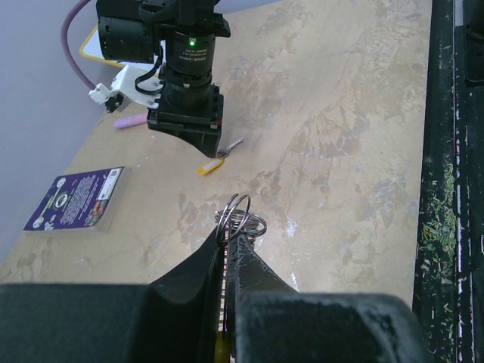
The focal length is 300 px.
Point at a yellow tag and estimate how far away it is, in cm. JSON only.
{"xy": [214, 162], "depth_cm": 47.9}
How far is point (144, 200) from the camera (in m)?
0.51
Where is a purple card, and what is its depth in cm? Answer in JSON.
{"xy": [74, 203], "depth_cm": 54.7}
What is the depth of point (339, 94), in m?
0.46
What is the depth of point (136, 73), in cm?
39.1
